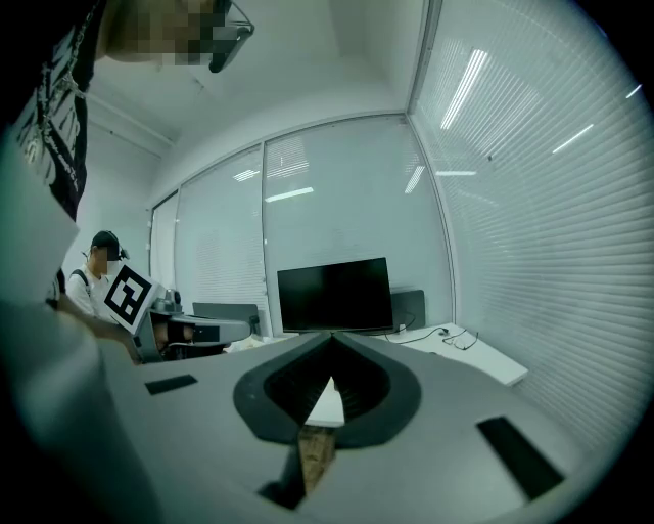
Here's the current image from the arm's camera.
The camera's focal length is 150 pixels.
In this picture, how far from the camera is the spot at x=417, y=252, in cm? 88.7 cm
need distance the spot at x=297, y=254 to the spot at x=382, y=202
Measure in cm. 66.0 cm
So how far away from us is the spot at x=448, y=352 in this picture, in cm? 53.8 cm
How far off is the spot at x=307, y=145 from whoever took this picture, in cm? 106.1 cm
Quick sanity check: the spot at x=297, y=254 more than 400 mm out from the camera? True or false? True
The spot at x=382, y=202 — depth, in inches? 37.0 in
